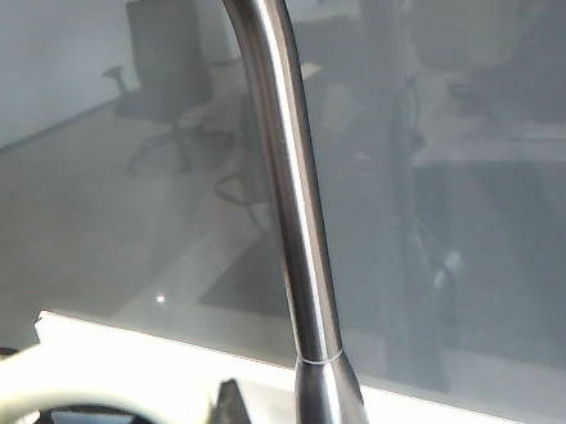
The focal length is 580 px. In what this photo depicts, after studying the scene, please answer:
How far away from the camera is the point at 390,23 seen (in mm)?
289

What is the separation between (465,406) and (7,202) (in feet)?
1.310

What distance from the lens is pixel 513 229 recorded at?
0.311 metres

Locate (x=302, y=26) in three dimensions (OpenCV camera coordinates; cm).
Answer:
(1.1, -10.0, 30.9)

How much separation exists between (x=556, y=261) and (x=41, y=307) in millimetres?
449

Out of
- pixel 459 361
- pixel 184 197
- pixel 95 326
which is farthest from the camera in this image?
pixel 95 326

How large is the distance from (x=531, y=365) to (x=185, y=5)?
0.285 m

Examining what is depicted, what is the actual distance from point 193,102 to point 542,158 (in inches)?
7.90

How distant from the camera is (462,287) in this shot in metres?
0.340

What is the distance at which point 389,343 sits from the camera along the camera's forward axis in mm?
383

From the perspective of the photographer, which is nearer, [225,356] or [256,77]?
[256,77]

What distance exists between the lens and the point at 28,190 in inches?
19.03

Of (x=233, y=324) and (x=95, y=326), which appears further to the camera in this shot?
(x=95, y=326)

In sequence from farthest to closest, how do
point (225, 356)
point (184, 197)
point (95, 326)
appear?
point (95, 326)
point (225, 356)
point (184, 197)

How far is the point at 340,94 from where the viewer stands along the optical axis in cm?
31.8

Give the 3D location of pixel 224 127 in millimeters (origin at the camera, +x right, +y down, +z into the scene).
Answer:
(-37, -53, 362)

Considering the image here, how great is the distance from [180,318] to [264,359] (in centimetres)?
7.5

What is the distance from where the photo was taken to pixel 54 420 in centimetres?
27.9

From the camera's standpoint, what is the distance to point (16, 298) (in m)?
0.569

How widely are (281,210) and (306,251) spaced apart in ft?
0.079

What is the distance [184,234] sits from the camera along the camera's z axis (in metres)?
0.421

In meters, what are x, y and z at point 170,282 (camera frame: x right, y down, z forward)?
(-0.087, 0.054, 0.453)

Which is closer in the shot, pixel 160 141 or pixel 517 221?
pixel 517 221
